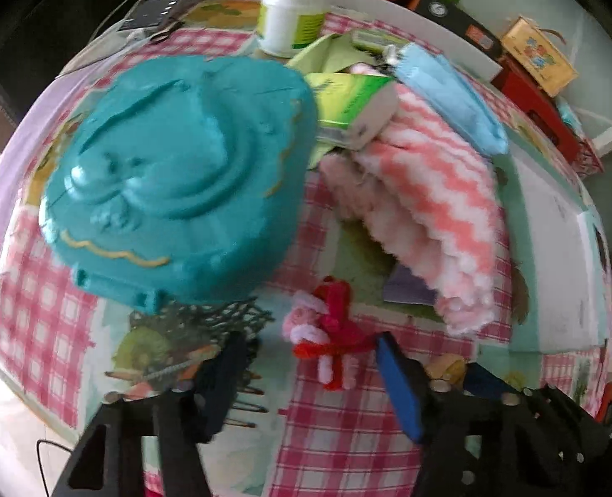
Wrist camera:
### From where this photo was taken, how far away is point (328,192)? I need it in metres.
0.247

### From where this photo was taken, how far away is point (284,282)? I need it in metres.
0.208

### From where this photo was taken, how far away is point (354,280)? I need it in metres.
0.220

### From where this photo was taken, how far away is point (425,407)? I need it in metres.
0.064

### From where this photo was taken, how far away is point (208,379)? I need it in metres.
0.075

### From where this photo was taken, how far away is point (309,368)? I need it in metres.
0.186

